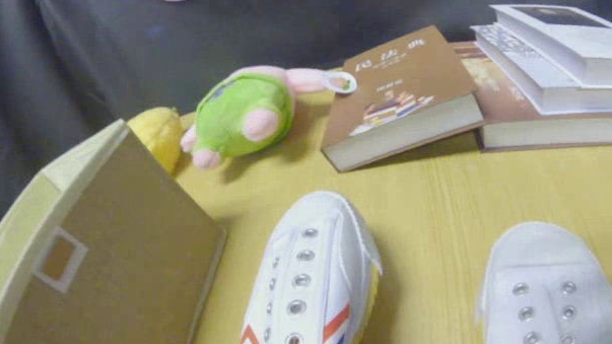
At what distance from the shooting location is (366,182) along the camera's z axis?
0.326m

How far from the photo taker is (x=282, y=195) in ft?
1.197

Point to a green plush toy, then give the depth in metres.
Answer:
(242, 115), 0.381 metres

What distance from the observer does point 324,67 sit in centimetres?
75.1

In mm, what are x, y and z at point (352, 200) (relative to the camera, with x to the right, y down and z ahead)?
(44, 31, 315)

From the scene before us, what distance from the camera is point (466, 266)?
0.213 metres

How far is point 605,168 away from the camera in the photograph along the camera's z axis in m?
0.215

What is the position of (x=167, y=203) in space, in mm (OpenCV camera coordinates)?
(-125, 28, 284)

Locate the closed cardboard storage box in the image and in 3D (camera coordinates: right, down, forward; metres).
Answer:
(99, 288), at (-0.150, 0.086, 0.192)

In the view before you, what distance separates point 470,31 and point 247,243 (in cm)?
65.3

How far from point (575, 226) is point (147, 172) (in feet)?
1.169

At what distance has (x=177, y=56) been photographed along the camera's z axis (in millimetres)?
783

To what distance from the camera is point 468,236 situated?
23.1 cm

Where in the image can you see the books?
(485, 90)

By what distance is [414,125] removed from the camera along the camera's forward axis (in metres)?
0.297

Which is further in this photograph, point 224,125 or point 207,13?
point 207,13

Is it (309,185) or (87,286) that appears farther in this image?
(309,185)

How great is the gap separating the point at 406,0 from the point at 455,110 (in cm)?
48.1

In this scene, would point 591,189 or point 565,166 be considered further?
point 565,166

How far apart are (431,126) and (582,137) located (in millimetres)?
157
